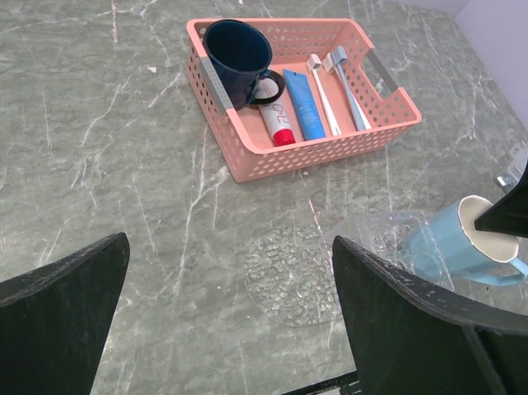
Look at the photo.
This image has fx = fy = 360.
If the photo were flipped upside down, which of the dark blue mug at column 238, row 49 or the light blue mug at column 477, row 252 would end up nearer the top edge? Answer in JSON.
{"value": "the light blue mug"}
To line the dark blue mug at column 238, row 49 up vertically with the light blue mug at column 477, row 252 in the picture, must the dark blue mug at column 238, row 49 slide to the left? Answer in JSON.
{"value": "no"}
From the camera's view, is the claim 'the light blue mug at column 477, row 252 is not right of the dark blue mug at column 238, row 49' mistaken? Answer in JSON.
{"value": "yes"}
